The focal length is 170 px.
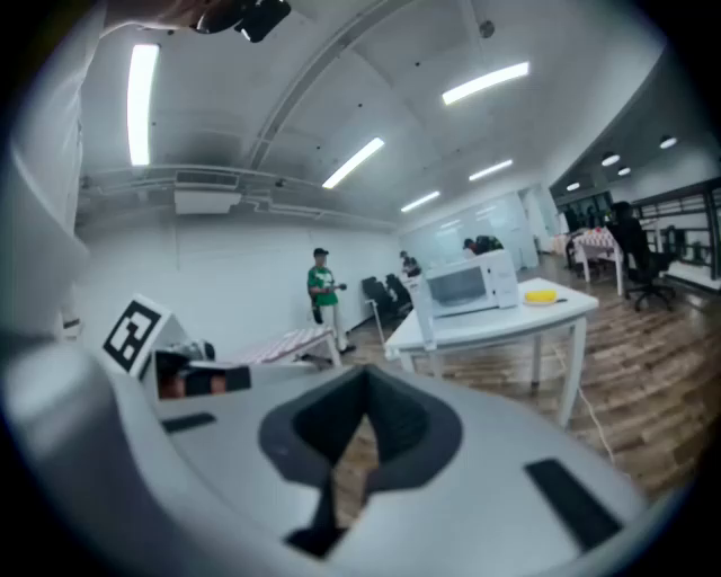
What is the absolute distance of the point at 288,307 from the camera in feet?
10.11

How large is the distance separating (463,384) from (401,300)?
273.0 centimetres

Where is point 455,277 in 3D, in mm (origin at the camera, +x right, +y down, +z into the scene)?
(568, -38, 992)

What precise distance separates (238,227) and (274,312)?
177.3cm

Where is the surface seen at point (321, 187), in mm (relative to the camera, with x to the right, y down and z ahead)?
(-1059, -2353, 3767)

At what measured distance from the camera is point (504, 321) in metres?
0.54

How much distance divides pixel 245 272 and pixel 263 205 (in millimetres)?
1213

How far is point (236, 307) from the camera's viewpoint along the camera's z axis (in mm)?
2427

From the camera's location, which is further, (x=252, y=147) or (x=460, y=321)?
(x=252, y=147)

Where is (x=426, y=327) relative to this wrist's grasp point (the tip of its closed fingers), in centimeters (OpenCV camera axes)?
(21.4, 9.3, 43.8)

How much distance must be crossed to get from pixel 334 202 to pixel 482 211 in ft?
14.65

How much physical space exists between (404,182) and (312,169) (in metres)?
3.15

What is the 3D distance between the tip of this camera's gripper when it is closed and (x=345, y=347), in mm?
2894

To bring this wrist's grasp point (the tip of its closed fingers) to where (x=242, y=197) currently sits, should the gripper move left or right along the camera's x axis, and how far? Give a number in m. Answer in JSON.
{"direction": "left", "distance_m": 1.959}

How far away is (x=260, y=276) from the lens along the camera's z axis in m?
2.84

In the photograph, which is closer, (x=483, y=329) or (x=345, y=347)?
(x=483, y=329)

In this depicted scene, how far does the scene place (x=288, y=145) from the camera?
233.3 cm

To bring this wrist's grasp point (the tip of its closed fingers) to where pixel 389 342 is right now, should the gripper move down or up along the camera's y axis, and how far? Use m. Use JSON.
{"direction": "down", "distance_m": 0.221}

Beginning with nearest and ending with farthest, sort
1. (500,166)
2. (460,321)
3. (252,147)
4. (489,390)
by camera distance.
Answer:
1. (460,321)
2. (489,390)
3. (252,147)
4. (500,166)

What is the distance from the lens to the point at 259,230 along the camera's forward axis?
117.54 inches

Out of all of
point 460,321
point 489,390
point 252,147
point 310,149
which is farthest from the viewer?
point 310,149

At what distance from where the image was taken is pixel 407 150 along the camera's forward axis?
3396mm

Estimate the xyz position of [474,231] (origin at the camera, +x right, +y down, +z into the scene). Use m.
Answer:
(3.442, -1.641, 4.675)

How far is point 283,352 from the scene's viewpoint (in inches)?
44.65

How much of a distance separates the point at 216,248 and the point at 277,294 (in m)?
1.38

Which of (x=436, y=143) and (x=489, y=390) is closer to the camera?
(x=489, y=390)

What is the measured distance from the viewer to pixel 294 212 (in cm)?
315.8
